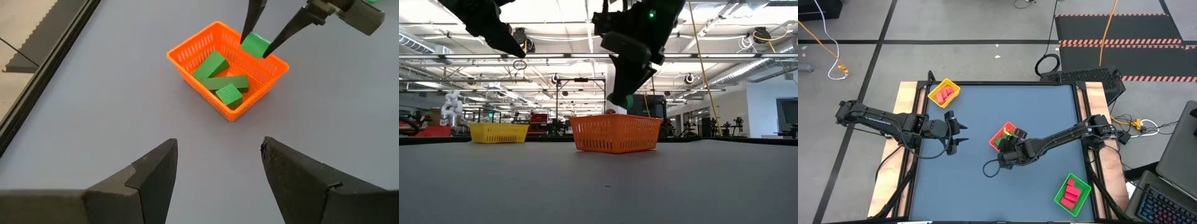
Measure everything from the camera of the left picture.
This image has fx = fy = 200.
the block seen at [256, 45] L-R distance from jaws (centimeters; positive means right): 5.9
the block seen at [256, 45] offset above or below gripper aim (wrist camera) (centimeters; positive means up): 5.0
the block seen at [256, 45] distance to camera (centimeters): 25.7
